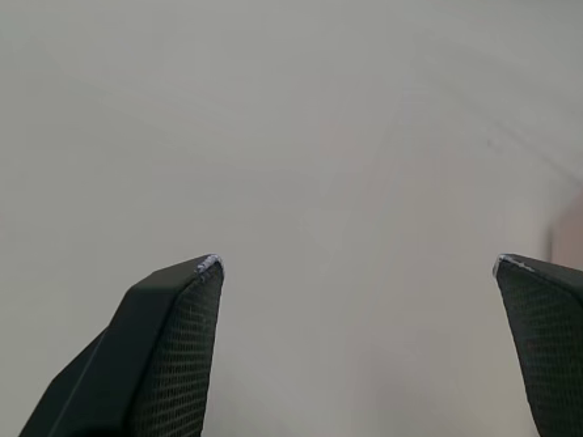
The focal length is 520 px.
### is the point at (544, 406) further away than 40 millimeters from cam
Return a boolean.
True

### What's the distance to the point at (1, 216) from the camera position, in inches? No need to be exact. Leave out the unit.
6

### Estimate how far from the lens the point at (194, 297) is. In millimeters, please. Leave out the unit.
85

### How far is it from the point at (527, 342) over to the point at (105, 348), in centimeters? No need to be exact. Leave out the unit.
7

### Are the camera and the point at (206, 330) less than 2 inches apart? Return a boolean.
False

